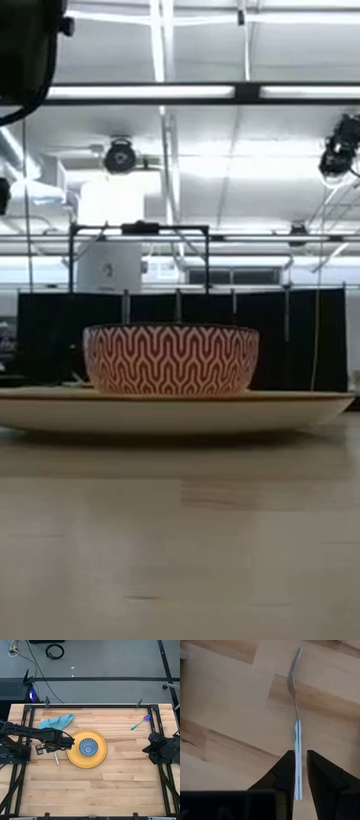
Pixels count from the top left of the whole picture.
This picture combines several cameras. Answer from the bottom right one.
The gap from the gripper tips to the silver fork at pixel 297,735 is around 3.5 inches.
